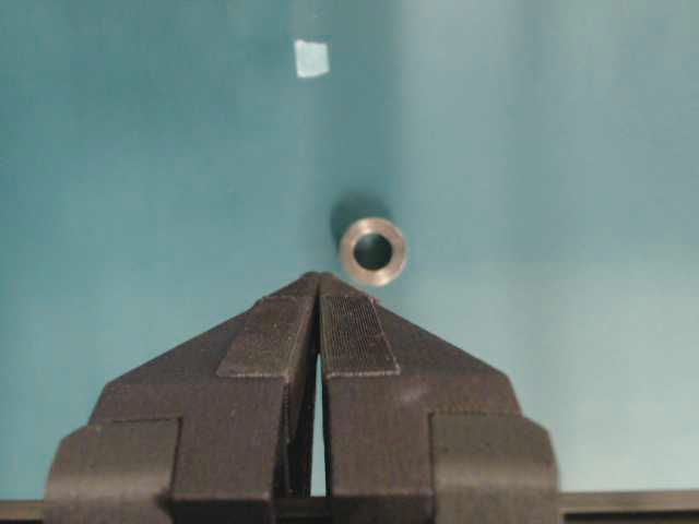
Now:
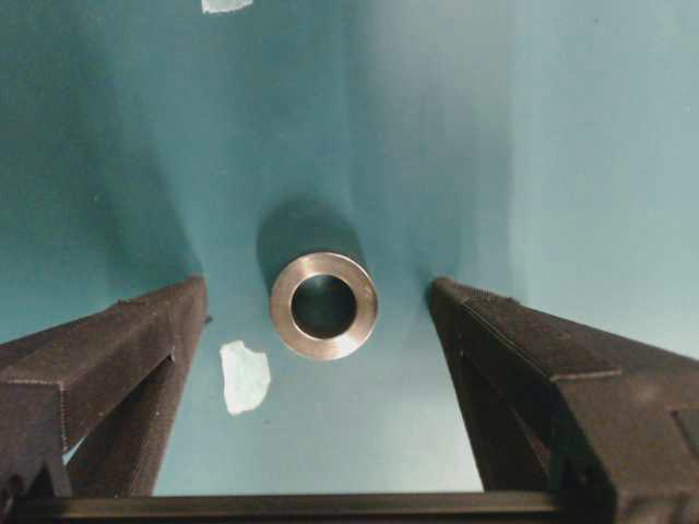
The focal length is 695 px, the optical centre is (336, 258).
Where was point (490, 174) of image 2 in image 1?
[479, 178]
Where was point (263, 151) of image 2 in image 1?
[346, 165]
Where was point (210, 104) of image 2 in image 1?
[315, 138]
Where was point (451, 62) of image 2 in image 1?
[455, 114]
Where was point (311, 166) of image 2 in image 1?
[374, 174]
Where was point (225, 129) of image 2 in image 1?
[324, 153]
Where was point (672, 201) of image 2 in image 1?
[589, 194]
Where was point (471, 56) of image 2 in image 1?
[466, 110]
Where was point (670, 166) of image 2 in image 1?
[586, 173]
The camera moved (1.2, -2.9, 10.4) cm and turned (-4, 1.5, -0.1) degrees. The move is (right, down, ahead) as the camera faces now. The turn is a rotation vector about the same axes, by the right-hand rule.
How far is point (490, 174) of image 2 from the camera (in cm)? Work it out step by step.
In image 1: (479, 178)
Lens distortion: small
Without the rotation = (479, 178) rotated by (4, -1.5, 0.1) degrees = (462, 129)
Parallax in y = 129 − 174 = -45 px
Pixels from centre = 129 − 258 = -129 px
Depth = (focal length × move down − pixels from centre × move ahead) ÷ parallax = (695 × (-2.9) − (-129) × 10.4) ÷ (-45) = (-2015.5 − (-1341.6)) ÷ (-45) = -673.9 ÷ (-45) = 15.0 cm
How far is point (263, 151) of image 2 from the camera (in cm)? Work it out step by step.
In image 1: (346, 165)
Lens distortion: small
Without the rotation = (346, 165) rotated by (4, -1.5, 0.1) degrees = (328, 115)
Parallax in x = 328 − 263 = 65 px
Pixels from centre = 328 − 336 = -8 px
Depth = (focal length × move right − pixels from centre × move ahead) ÷ parallax = (695 × 1.2 − (-8) × 10.4) ÷ 65 = (834 − (-83.2)) ÷ 65 = 917.2 ÷ 65 = 14.1 cm
